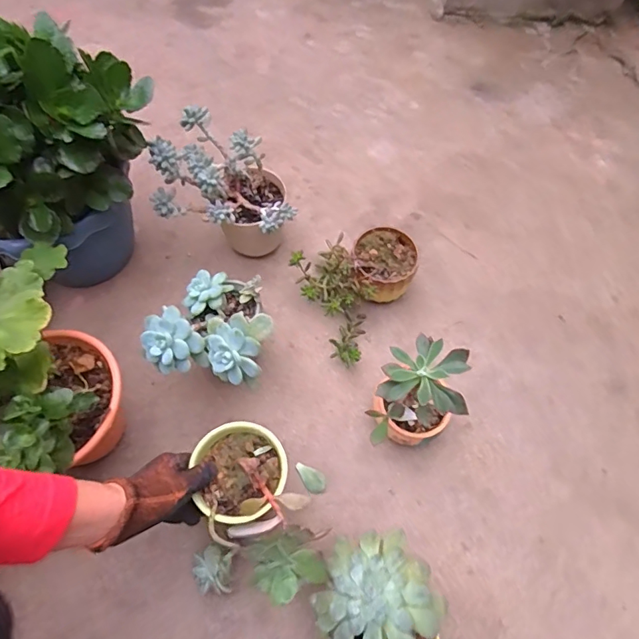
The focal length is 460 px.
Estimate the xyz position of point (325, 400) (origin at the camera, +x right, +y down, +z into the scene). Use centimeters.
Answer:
(0.8, 11.6, 65.9)

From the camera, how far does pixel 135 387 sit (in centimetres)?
66.4

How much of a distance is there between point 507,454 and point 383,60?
85.6cm

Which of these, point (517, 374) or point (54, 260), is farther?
point (517, 374)

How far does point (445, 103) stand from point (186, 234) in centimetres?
59.0

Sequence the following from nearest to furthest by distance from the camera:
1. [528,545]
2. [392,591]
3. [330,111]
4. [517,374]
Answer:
1. [392,591]
2. [528,545]
3. [517,374]
4. [330,111]

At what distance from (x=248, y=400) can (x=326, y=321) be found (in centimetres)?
16.8

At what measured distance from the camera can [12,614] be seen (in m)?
0.532

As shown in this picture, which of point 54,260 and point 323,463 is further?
point 323,463

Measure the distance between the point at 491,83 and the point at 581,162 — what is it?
26.4cm

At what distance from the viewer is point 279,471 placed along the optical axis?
0.522m

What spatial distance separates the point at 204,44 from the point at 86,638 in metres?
1.078

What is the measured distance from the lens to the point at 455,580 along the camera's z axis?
55.3 cm

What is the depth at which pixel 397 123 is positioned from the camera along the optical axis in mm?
920

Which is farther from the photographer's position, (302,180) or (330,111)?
(330,111)

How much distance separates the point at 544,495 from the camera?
59.1cm

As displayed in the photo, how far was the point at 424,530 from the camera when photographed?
0.577 m

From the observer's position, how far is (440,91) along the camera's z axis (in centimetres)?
95.8

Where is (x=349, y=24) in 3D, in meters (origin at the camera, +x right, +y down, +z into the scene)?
(0.067, -0.668, 1.041)

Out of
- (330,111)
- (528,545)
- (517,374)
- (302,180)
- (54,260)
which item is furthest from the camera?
(330,111)

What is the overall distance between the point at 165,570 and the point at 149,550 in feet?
0.110

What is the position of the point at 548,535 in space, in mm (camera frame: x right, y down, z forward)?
(289, 272, 581)

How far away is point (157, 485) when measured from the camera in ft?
1.459
